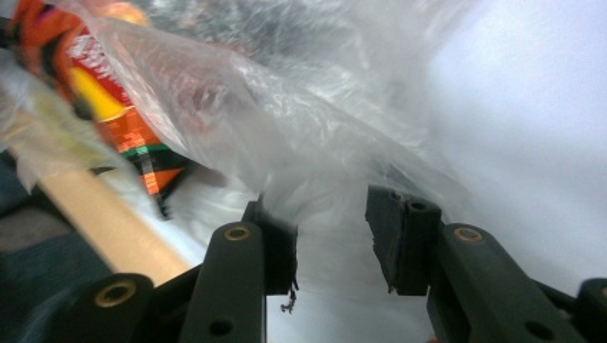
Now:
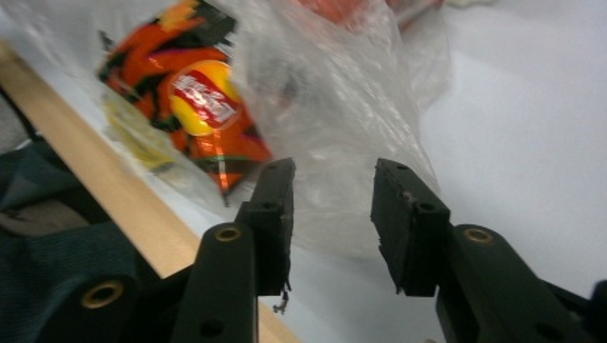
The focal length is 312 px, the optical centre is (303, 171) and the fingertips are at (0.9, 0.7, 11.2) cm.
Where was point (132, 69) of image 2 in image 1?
[27, 39]
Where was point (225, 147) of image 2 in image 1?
[145, 134]
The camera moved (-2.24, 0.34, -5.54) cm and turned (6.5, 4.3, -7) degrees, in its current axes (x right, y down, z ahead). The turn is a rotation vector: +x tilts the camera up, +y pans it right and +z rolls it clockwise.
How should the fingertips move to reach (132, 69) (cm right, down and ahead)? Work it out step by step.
Same point in image 1: (27, 39)
Lens distortion: small
With the camera's turn undone = (27, 39) rotated by (-6.5, -4.3, 7) degrees = (14, 37)
Parallax in x = 14 − 132 = -118 px
Pixels from centre = 14 − 303 = -289 px
Depth = (focal length × move right − pixels from centre × move ahead) / parallax = (312 × (-2.24) − (-289) × (-5.54)) / (-118) = (-698.88 − 1601.06) / (-118) = -2299.94 / (-118) = 19.5 cm
Right of the camera = (x − centre x) × depth / focal length = (132 − 303) × 19.5 / 312 = -10.7 cm
Down from the camera = (y − centre y) × depth / focal length = (69 − 171) × 19.5 / 312 = -6.4 cm
Offset = (right, down, depth) − fingertips = (-10.7, -6.4, 19.5) − (0.9, 0.7, 11.2) = (-11.6, -7.1, 8.3) cm
Between the fingers? no
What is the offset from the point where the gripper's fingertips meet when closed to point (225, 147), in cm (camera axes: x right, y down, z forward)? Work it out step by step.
Same point in image 1: (145, 134)
Lens distortion: small
With the camera's turn undone = (145, 134) rotated by (-6.5, -4.3, 7) degrees = (120, 148)
Parallax in x = 120 − 225 = -105 px
Pixels from centre = 120 − 303 = -183 px
Depth = (focal length × move right − pixels from centre × move ahead) / parallax = (312 × (-2.24) − (-183) × (-5.54)) / (-105) = (-698.88 − 1013.82) / (-105) = -1712.7 / (-105) = 16.3 cm
Right of the camera = (x − centre x) × depth / focal length = (225 − 303) × 16.3 / 312 = -4.1 cm
Down from the camera = (y − centre y) × depth / focal length = (147 − 171) × 16.3 / 312 = -1.3 cm
Offset = (right, down, depth) − fingertips = (-4.1, -1.3, 16.3) − (0.9, 0.7, 11.2) = (-5.0, -2.0, 5.1) cm
Between the fingers? no
